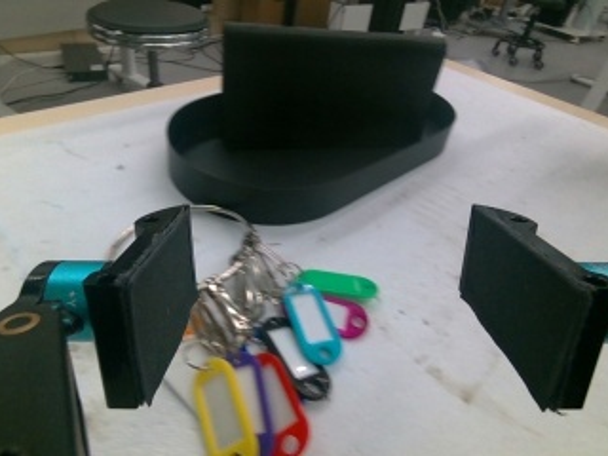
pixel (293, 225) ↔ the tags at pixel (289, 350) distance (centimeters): 10.4
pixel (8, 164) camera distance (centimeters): 29.5
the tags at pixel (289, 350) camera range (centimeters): 20.0
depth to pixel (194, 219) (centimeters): 27.4
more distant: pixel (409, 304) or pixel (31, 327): pixel (409, 304)
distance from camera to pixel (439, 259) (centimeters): 27.8
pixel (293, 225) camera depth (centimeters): 28.4
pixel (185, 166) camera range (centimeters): 27.3
